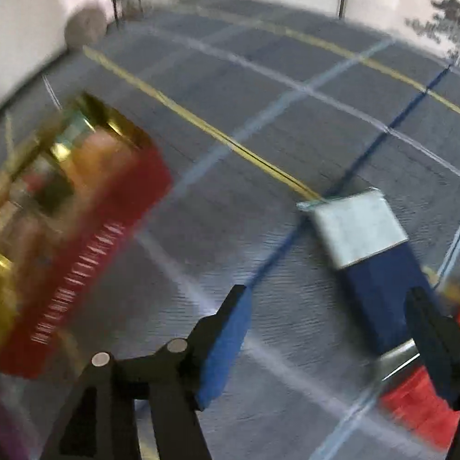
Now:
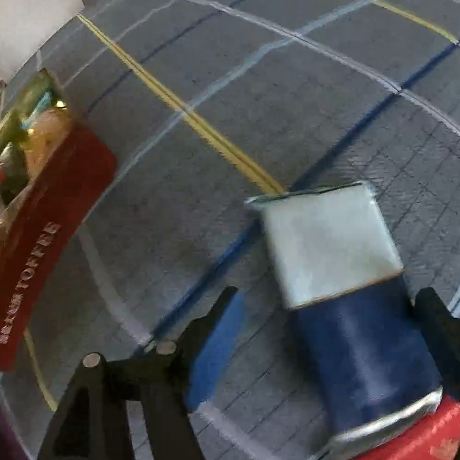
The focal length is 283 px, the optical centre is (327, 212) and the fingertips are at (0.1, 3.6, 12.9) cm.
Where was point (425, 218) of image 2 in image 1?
[417, 211]
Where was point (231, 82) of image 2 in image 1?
[263, 121]
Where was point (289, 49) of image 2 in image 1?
[302, 98]
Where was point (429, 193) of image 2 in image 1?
[417, 196]
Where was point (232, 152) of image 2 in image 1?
[277, 171]
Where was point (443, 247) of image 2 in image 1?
[431, 229]
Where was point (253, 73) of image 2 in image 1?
[279, 116]
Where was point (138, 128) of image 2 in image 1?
[187, 153]
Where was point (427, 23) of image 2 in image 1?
[402, 76]
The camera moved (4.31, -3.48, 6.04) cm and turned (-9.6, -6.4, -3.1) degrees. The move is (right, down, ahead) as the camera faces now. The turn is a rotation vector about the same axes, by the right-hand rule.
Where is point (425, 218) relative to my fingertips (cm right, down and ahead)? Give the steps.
Match in image 1: (417, 211)
Lens distortion: small
Without the rotation = (417, 211) rotated by (9.6, 6.4, 3.1) degrees = (456, 168)
Disparity in y = 168 - 218 = -50 px
Pixels from centre = 168 - 212 = -44 px
Depth = (focal length × move down - pixels from centre × move ahead) / disparity = (283 × (-3.48) - (-44) × 6.04) / (-50) = (-984.84 - (-265.76)) / (-50) = -719.08 / (-50) = 14.4 cm
Right of the camera ≈ 5.2 cm
Down from the camera ≈ 0.3 cm
Offset = (right, down, depth) - fingertips = (5.2, 0.3, 14.4) - (0.1, 3.6, 12.9) = (5.1, -3.3, 1.5) cm
If I closed now, would that point be between the fingertips? no
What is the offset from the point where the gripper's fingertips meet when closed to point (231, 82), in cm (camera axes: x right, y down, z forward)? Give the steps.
Match in image 1: (263, 121)
Lens distortion: too large to triangulate
Depth by eye ≈ 18.0 cm
Right of the camera ≈ -6.9 cm
Down from the camera ≈ -9.4 cm
Offset = (right, down, depth) - fingertips = (-6.9, -9.4, 18.0) - (0.1, 3.6, 12.9) = (-7.0, -13.0, 5.1) cm
If I closed now, would that point be between the fingertips? no
